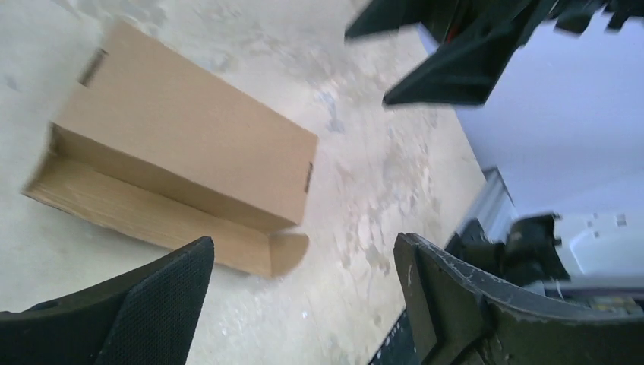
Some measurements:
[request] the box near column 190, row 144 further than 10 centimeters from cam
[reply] yes
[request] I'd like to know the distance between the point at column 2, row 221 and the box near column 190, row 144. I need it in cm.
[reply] 11.8
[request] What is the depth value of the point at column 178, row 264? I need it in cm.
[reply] 10.8
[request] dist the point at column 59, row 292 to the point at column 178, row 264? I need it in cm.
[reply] 16.2
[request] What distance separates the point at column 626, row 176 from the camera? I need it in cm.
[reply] 58.2
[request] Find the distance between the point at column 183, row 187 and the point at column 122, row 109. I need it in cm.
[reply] 6.4
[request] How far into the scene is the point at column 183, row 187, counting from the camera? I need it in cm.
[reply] 23.7
